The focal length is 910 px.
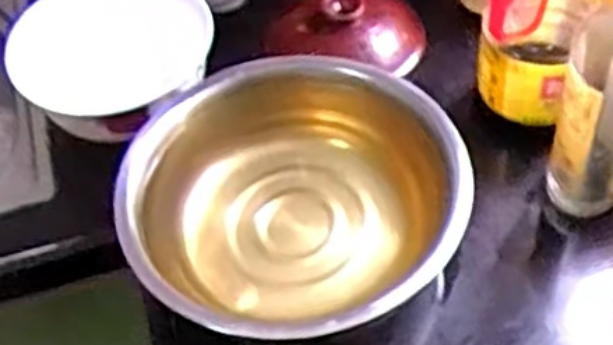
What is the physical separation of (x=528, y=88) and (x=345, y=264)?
21.5cm

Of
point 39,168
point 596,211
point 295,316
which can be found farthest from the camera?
point 39,168

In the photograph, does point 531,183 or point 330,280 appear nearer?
point 330,280

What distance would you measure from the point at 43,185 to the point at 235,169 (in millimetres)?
210

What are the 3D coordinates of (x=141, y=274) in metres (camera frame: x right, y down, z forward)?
(-0.121, 0.075, 0.669)

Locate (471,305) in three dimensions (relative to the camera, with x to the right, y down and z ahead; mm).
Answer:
(130, 105, 715)

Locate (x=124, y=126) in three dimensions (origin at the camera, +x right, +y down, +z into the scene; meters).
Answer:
(-0.160, -0.041, 0.805)

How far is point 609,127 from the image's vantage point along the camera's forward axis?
0.730 metres

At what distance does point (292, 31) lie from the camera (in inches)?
35.56

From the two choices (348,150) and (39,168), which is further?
(39,168)

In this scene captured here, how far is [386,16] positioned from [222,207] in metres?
0.290

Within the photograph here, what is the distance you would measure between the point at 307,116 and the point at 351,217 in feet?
0.313

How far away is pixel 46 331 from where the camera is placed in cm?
82.0

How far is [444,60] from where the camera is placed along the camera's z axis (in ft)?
2.957

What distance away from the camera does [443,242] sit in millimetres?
630

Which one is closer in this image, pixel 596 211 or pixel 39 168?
pixel 596 211

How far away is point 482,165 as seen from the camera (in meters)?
0.867

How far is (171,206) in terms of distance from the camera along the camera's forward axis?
74.5 cm

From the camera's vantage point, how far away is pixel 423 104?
2.462ft

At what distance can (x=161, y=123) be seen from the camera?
74.9 cm

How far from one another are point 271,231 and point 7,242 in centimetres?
26.3

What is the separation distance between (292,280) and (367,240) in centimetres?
7.1

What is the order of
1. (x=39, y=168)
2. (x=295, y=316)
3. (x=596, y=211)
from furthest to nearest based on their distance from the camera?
(x=39, y=168)
(x=596, y=211)
(x=295, y=316)
